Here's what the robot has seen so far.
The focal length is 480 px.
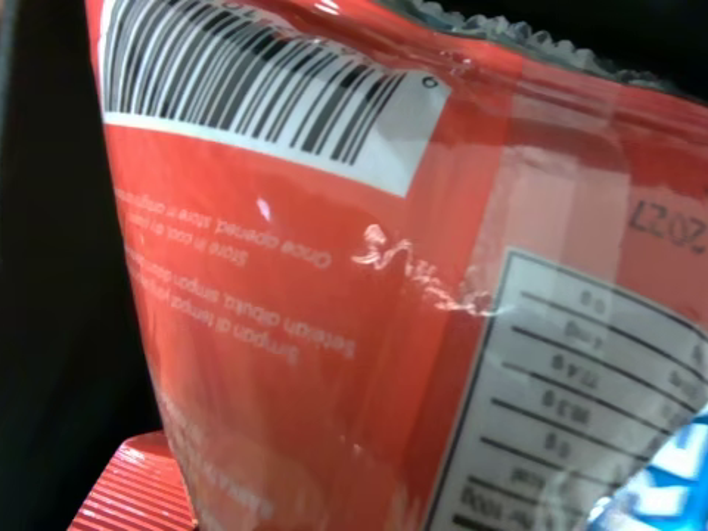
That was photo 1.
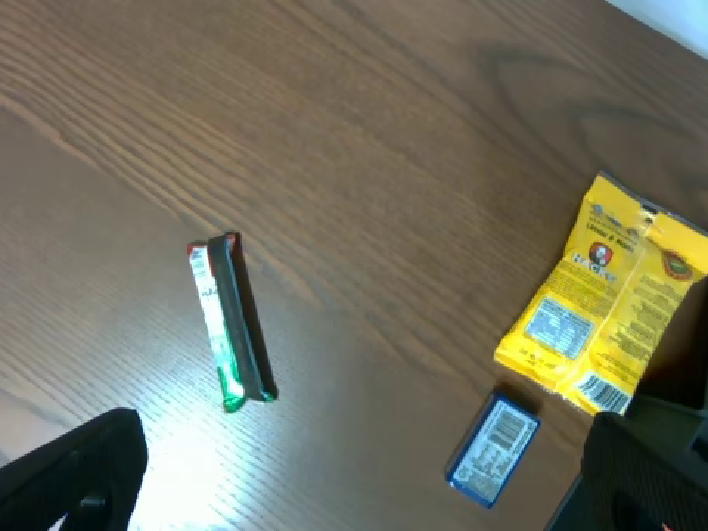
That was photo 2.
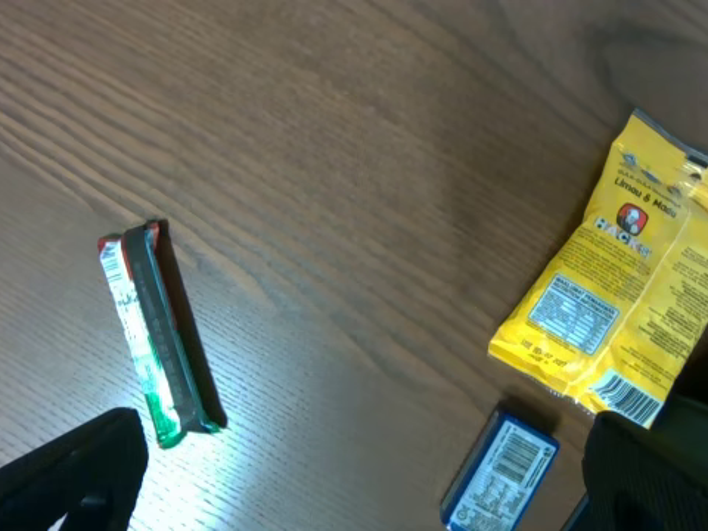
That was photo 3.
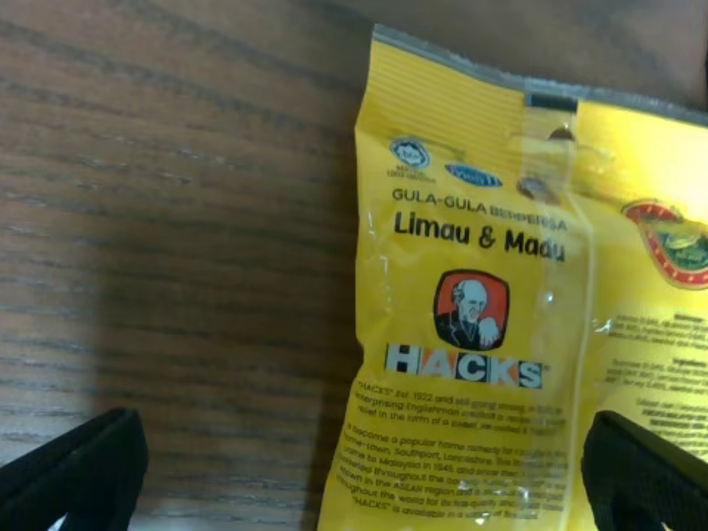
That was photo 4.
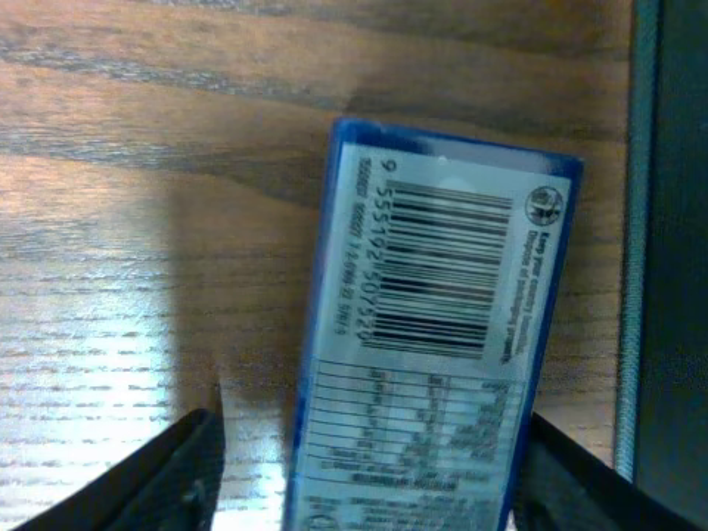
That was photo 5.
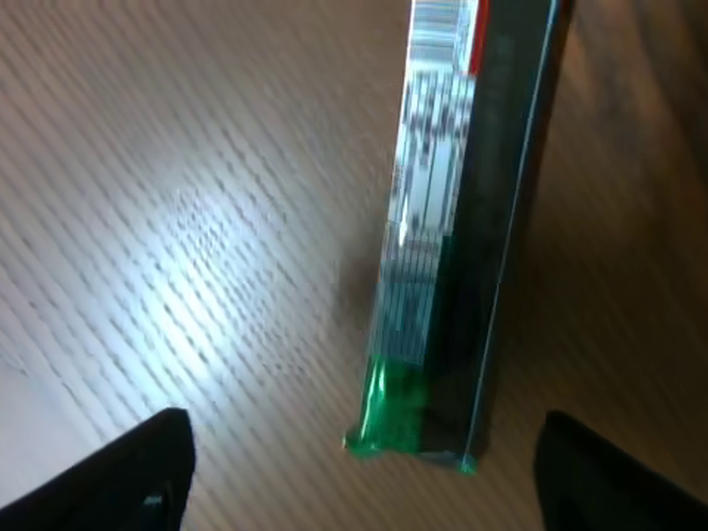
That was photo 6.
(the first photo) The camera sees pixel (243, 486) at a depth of 6.0 centimetres.
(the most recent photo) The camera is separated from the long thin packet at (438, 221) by 11.0 centimetres.
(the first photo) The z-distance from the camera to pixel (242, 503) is 5.9 centimetres.
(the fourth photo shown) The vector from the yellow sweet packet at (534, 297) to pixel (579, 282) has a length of 1.3 centimetres.
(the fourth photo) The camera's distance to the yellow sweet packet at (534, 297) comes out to 10.5 centimetres.
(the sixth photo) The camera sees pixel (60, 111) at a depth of 13.4 centimetres.
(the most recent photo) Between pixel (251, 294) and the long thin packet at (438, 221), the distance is 6.1 centimetres.
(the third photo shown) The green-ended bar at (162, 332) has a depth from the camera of 28.7 centimetres.
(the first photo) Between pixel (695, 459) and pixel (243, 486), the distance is 11.3 centimetres.
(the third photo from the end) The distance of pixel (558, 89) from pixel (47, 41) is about 12.5 centimetres.
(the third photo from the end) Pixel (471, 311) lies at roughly 10.2 centimetres from the camera.
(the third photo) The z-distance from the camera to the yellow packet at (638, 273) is 27.3 centimetres.
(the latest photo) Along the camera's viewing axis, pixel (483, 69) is 10.3 centimetres out.
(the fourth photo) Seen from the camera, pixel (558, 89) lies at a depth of 11.9 centimetres.
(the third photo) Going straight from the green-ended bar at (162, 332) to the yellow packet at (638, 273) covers 28.1 centimetres.
